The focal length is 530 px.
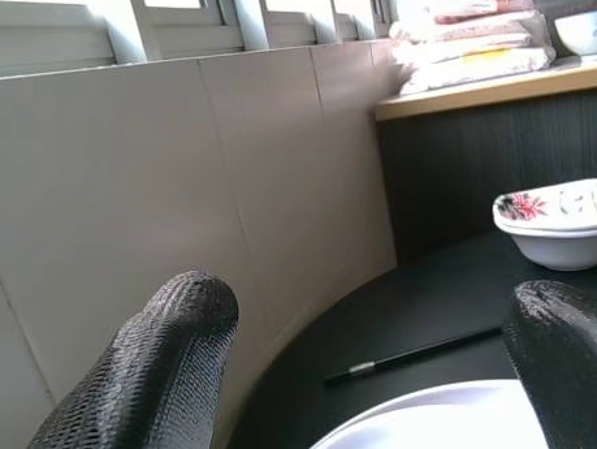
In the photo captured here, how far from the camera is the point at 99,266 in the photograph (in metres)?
0.312

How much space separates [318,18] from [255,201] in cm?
44.9

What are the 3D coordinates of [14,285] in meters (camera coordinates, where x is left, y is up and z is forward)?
(0.139, -0.030, 0.267)

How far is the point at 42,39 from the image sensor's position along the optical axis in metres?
0.393

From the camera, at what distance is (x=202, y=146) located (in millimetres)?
404

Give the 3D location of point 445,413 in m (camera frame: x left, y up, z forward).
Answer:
(-0.072, -0.092, 0.247)

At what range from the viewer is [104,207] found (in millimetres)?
318

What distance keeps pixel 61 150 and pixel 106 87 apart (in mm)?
54

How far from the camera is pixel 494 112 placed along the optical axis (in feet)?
2.222

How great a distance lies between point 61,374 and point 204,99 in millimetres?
223

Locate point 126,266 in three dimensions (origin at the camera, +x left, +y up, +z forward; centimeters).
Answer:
(10.5, -2.6, 32.9)

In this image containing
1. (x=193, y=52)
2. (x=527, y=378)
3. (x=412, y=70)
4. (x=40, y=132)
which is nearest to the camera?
(x=527, y=378)

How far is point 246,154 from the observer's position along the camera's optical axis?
0.457m

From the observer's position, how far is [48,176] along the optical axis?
0.945ft

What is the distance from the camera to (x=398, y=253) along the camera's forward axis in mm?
816

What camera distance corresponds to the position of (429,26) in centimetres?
78.7

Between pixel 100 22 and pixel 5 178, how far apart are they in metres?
0.217

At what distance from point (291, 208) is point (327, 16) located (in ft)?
1.334

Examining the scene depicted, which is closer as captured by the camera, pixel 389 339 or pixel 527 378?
pixel 527 378

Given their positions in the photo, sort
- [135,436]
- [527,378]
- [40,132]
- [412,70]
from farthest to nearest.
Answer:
[412,70]
[40,132]
[527,378]
[135,436]

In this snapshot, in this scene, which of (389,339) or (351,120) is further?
(351,120)

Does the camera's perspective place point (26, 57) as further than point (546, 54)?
No

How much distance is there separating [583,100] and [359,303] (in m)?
0.381
